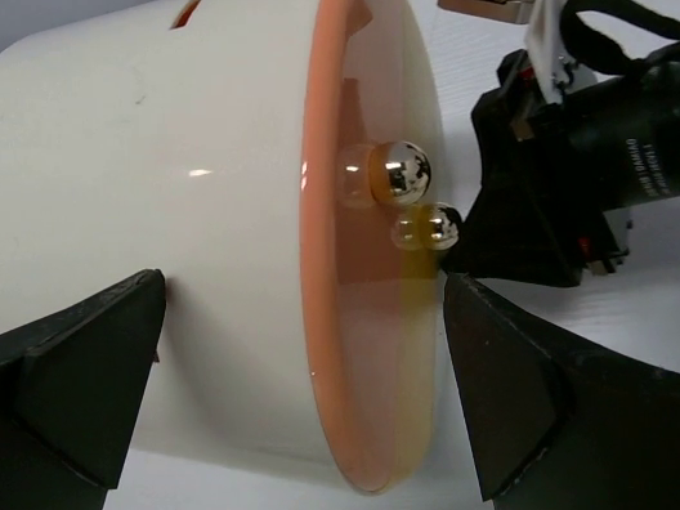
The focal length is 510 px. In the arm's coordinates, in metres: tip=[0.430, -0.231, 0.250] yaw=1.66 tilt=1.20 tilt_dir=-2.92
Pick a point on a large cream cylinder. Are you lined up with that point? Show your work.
Large cream cylinder: pixel (191, 137)
Where the gripper would land, going straight down: (301, 283)
Offset right in the image ≈ -0.017 m
Offset up in the image ≈ 0.034 m
Image right, in the arm's axes = (cos(yaw), sin(yaw)) = (cos(1.66), sin(1.66)) = (-0.089, 0.996)
Image up, in the arm's axes = (-sin(yaw), cos(yaw)) = (-0.996, -0.089)
Move = offset right × image right + offset up × image up = -0.017 × (-0.089, 0.996) + 0.034 × (-0.996, -0.089) = (-0.032, -0.020) m
New position = tip + move = (0.430, -0.231) + (-0.032, -0.020) = (0.398, -0.251) m
Distance to move = √((-0.032)² + (-0.020)²) = 0.038 m
Lined up (within 0.02 m)? 0.038 ≥ 0.02, so no
